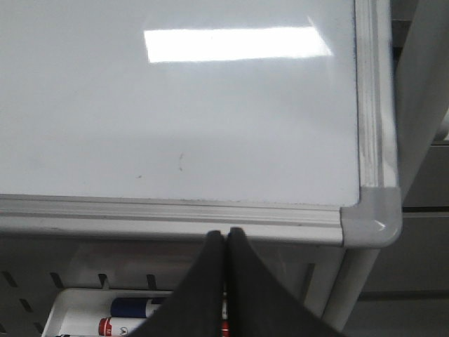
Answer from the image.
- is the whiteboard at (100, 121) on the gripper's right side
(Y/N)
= N
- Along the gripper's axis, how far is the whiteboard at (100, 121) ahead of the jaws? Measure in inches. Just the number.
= 3.8
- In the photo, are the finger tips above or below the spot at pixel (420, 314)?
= above
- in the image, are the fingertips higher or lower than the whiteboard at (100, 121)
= lower
